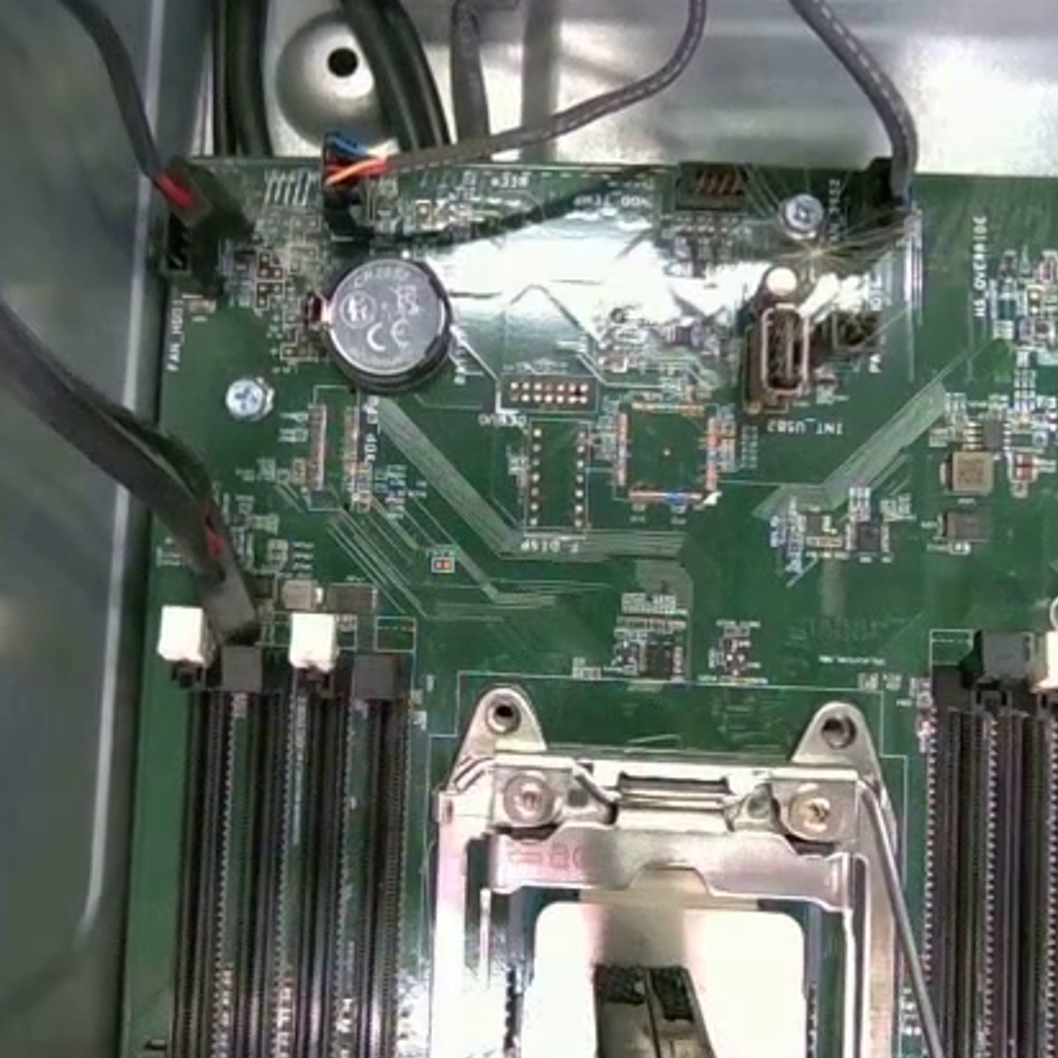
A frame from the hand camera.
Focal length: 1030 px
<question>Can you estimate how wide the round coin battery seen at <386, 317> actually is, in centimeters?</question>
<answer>around 2.1 centimeters</answer>
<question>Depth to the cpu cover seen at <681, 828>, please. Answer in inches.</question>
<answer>around 6.4 inches</answer>
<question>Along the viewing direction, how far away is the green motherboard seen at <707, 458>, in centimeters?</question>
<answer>around 17.3 centimeters</answer>
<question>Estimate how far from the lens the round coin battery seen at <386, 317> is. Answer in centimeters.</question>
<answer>around 17.1 centimeters</answer>
